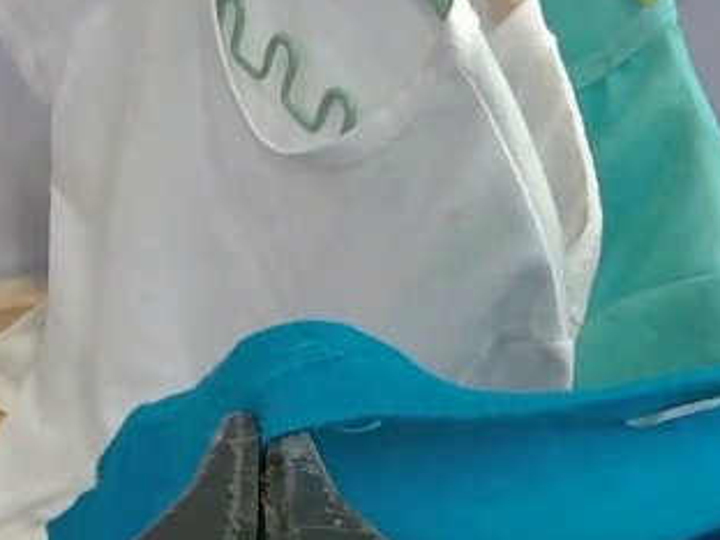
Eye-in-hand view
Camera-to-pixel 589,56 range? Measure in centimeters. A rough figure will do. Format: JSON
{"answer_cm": 50}
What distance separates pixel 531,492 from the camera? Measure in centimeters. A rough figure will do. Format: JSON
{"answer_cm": 24}
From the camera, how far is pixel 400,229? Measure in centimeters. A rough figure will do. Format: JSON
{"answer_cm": 42}
